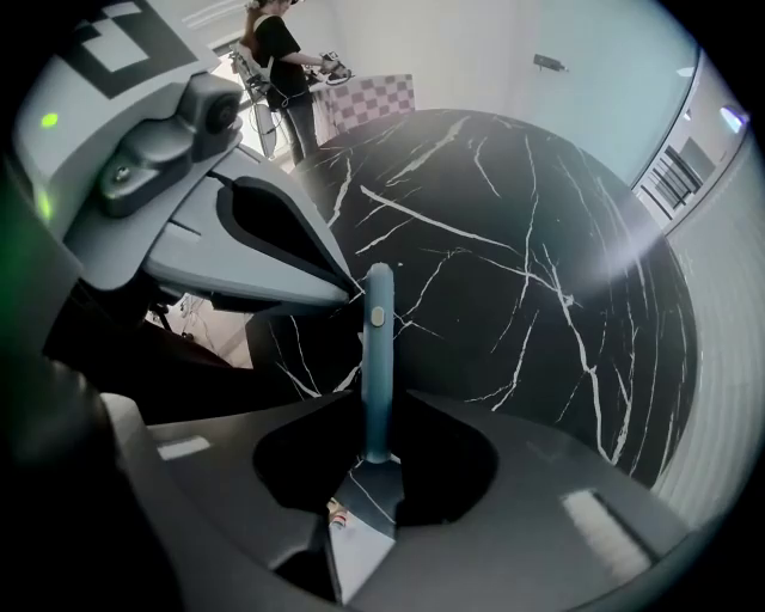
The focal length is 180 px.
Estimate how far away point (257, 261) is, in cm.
6.6
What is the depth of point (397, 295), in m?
0.141
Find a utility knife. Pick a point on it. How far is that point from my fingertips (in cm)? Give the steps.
Where the fingertips would meet: pixel (371, 387), depth ≈ 10.7 cm
Utility knife: pixel (378, 357), depth ≈ 9.7 cm
Forward = object depth − fingertip depth = 9.7 − 10.7 = -1.0 cm
Right of the fingertips ≈ 0.5 cm
Down from the fingertips ≈ -2.2 cm
Distance = √(forward² + right² + down²) = √((-1.0)² + 0.5² + (-2.2)²) = 2.5 cm
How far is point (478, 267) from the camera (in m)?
0.141
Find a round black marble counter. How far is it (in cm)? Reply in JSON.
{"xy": [539, 263], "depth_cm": 13.4}
